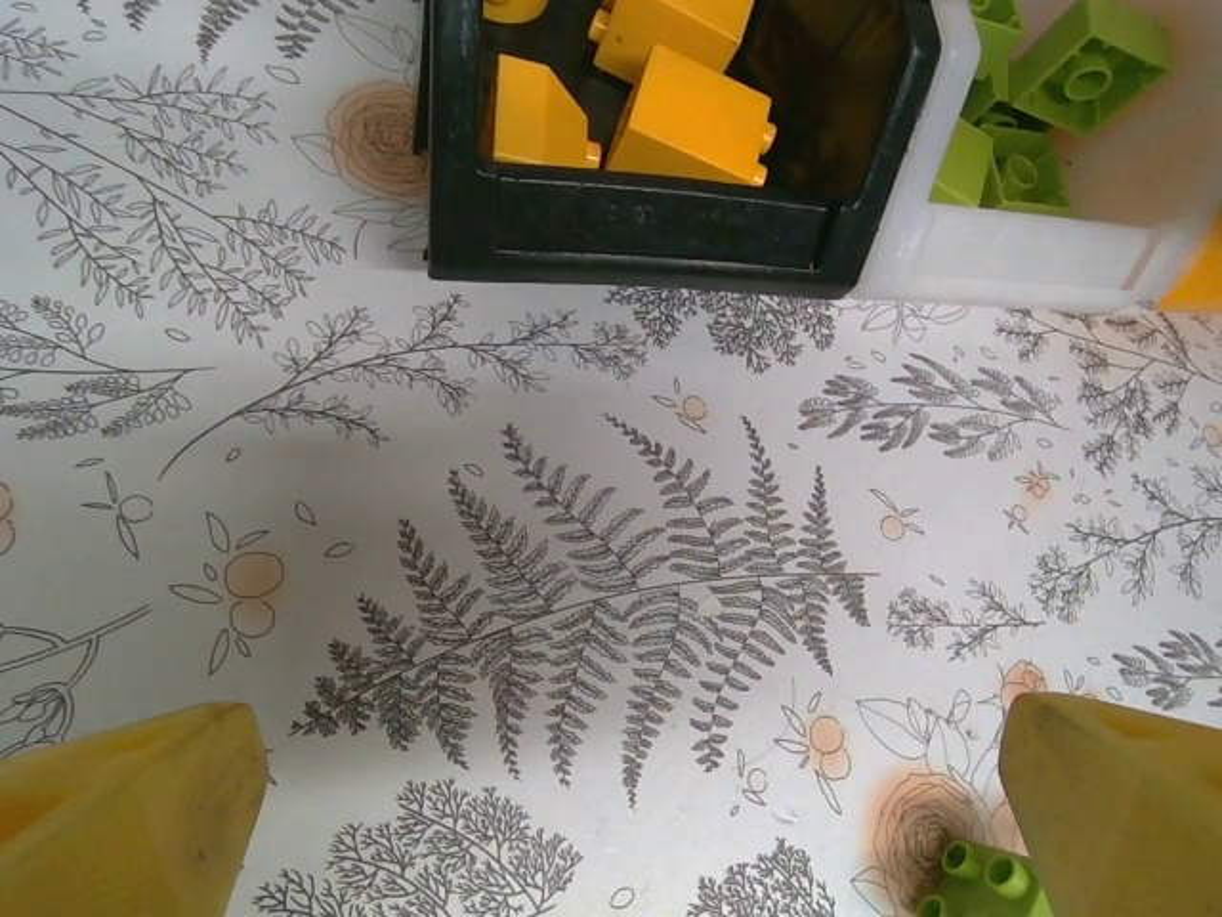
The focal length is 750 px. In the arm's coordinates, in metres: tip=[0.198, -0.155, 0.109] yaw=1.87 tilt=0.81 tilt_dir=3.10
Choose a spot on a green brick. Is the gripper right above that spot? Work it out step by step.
Green brick: pixel (974, 885)
Where the gripper would land: (498, 714)
Gap right in the image ≈ 0.122 m
Gap up in the image ≈ -0.045 m
Image right, in the arm's axes = (cos(yaw), sin(yaw)) = (cos(1.87), sin(1.87)) = (-0.295, 0.956)
Image up, in the arm's axes = (-sin(yaw), cos(yaw)) = (-0.956, -0.295)
Move = gap right × image right + gap up × image up = 0.122 × (-0.295, 0.956) + (-0.045) × (-0.956, -0.295) = (0.007, 0.130) m
Goal = tip + move = (0.198, -0.155) + (0.007, 0.130) = (0.205, -0.025) m
Distance to move = √(0.007² + 0.130²) = 0.130 m
Lined up (within 0.02 m)? 0.130 ≥ 0.02, so no
